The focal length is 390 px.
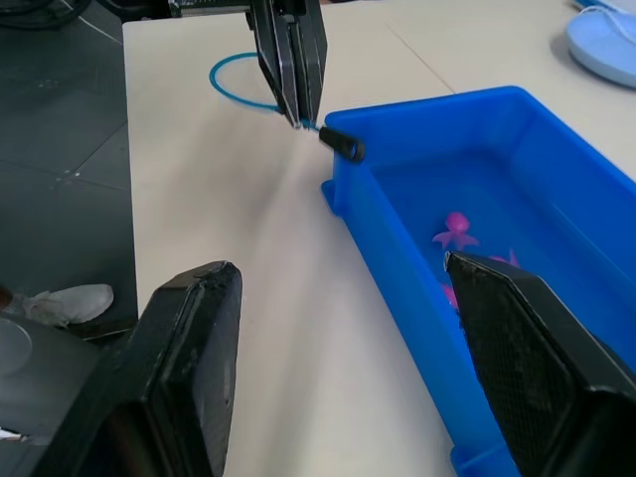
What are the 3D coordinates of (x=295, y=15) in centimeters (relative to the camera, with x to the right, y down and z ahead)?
(-1.1, -10.4, 18.2)

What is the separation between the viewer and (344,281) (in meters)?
0.292

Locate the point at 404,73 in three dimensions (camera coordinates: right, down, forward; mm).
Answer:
(107, -201, 479)

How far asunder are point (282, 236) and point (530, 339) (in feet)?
0.856

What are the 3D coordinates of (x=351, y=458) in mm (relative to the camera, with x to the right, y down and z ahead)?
(19, 129, 223)

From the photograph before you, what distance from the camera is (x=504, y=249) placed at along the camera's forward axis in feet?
0.994

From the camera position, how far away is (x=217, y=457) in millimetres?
66

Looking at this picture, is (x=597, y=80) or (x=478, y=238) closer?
(x=478, y=238)

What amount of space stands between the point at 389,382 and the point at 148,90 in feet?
1.261

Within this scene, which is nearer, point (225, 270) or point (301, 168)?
point (225, 270)

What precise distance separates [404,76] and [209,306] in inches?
18.60

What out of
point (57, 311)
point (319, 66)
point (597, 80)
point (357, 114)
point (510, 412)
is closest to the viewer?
point (510, 412)

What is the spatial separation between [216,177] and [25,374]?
242 mm

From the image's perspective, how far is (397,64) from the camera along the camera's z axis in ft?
1.614

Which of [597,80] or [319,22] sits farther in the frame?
[597,80]

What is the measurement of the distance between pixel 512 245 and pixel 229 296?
11.21 inches

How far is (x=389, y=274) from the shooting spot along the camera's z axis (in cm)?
25.8

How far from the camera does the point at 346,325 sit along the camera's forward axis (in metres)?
0.272

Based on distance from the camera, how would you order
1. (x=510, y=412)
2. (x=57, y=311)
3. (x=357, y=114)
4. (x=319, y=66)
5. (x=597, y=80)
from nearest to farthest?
(x=510, y=412) → (x=319, y=66) → (x=357, y=114) → (x=597, y=80) → (x=57, y=311)

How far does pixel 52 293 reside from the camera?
0.962 meters

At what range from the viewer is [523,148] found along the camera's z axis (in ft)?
1.104

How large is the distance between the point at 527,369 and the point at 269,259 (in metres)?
0.248

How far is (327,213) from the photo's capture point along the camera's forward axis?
0.330 meters
